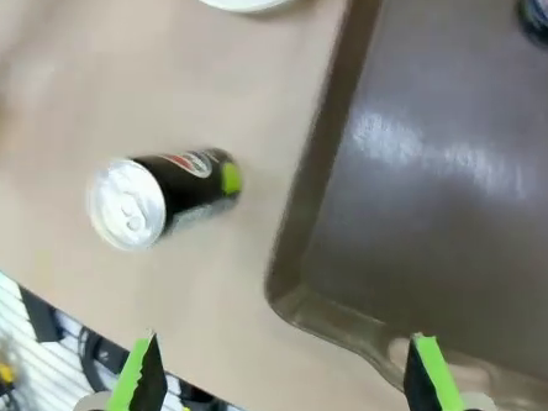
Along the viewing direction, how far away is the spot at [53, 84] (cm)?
38.0 centimetres
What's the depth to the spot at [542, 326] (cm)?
27.9 centimetres
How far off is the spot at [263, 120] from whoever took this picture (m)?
0.323 metres
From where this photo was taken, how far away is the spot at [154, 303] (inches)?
15.1 inches
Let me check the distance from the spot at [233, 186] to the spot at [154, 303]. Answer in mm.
140 millimetres
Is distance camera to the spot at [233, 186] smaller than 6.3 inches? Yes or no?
no
